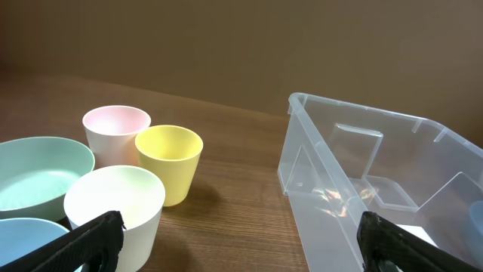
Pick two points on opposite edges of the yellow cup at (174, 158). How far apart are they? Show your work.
True span: about 8.6 cm
Edge pixels: (155, 126), (190, 184)
Span in the image = sqrt((190 - 155)^2 + (184 - 126)^2) = 68 px
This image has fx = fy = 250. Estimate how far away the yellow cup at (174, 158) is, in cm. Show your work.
Depth = focal length * true span / span in the image = 250 * 8.6 / 68 = 31.6 cm
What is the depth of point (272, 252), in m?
0.285
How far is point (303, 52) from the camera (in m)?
0.559
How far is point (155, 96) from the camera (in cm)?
57.8
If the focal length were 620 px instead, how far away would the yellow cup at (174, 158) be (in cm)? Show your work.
Depth = focal length * true span / span in the image = 620 * 8.6 / 68 = 78.4 cm
